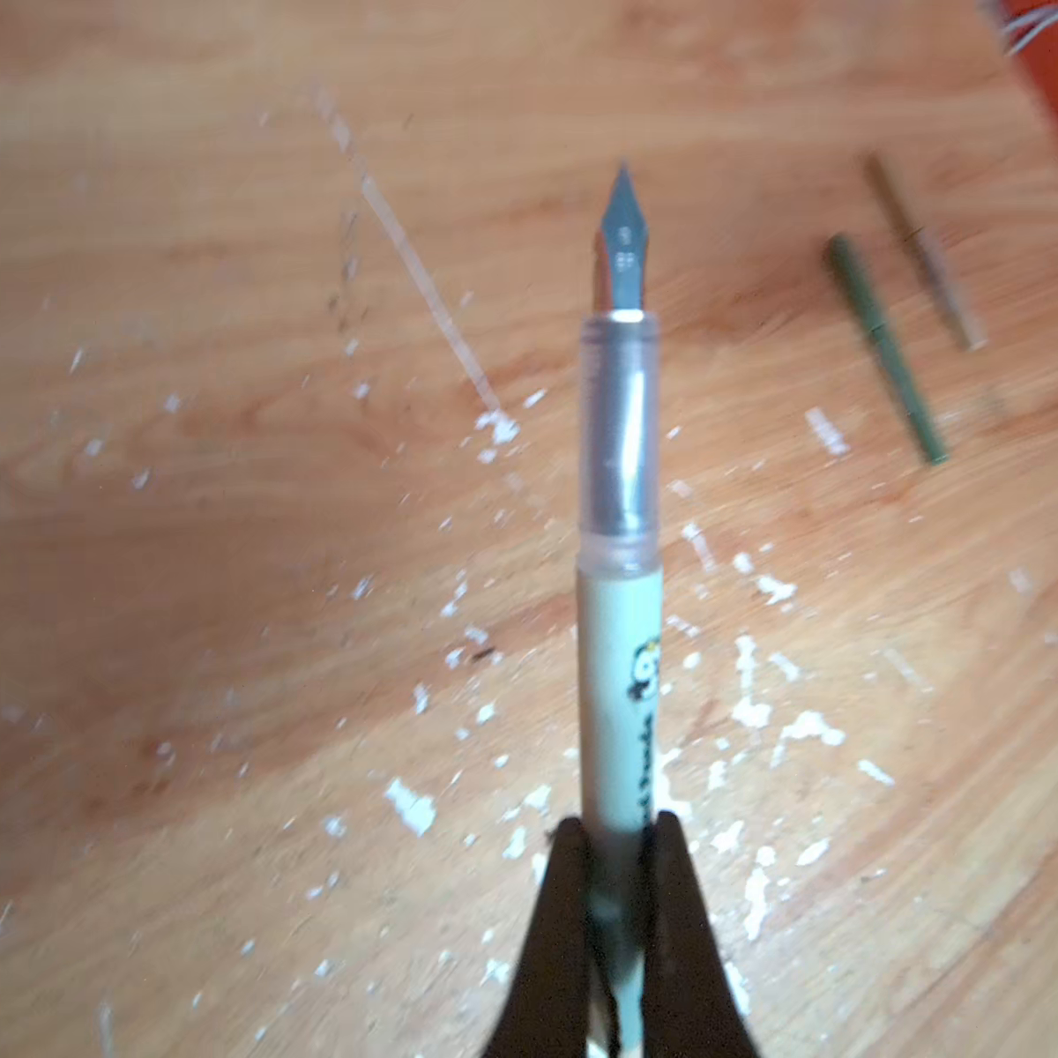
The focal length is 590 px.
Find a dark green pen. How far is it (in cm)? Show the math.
Pixel: (843, 258)
Opposite edges: (833, 237), (942, 462)
Size in pixels = sqrt((942 - 833)^2 + (462 - 237)^2) = 250 px
Real size ≈ 13.9 cm
Distance = focal length * real size / size in pixels = 590 * 13.9 / 250 = 32.8 cm
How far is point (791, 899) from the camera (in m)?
0.24
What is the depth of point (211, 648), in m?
0.20
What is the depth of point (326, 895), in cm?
19.2
